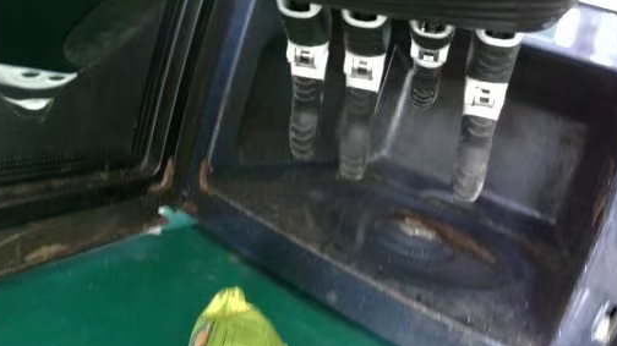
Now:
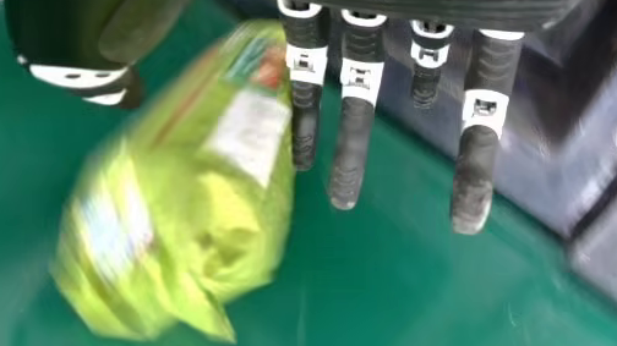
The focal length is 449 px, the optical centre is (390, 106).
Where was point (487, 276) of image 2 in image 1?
out of view
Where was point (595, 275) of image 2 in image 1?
out of view
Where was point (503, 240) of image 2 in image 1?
out of view
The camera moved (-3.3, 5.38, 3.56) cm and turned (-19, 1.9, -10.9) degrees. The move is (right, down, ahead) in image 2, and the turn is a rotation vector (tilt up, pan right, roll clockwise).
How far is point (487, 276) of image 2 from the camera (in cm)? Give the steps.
Match in image 1: out of view, so can't triangulate
Depth by eye ≈ 20.4 cm
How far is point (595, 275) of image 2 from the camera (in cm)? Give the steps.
Match in image 1: out of view, so can't triangulate
Depth by eye ≈ 21.4 cm
